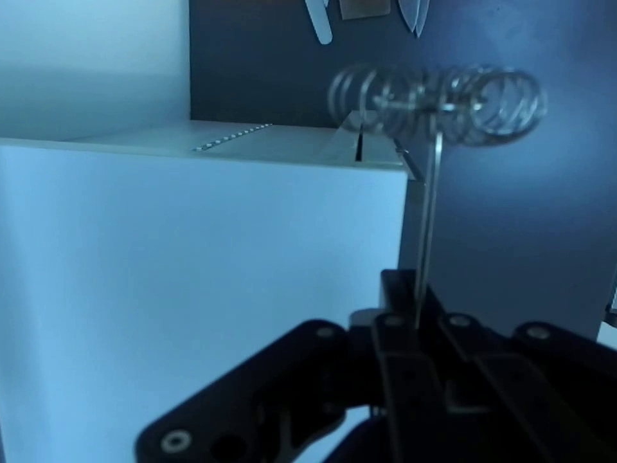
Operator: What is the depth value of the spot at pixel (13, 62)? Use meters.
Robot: Maybe 0.403 meters.
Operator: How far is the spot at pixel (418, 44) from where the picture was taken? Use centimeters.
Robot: The camera is 76.1 centimeters from the spot at pixel (418, 44).
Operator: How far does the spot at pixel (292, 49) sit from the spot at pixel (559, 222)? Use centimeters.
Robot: Roughly 54.9 centimeters.
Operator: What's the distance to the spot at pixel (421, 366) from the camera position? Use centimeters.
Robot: Estimated at 9.6 centimeters.
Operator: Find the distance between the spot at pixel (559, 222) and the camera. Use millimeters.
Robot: Roughly 832 millimeters from the viewpoint.
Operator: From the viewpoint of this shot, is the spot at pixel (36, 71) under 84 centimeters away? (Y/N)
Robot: Y
